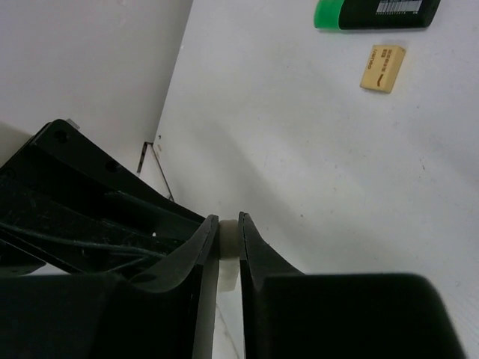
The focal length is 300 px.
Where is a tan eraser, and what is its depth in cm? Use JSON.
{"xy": [382, 68], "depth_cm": 21.8}
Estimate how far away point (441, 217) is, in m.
0.194
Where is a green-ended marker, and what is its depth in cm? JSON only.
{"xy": [374, 13], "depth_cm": 22.3}
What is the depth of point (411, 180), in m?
0.210
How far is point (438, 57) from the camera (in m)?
0.198
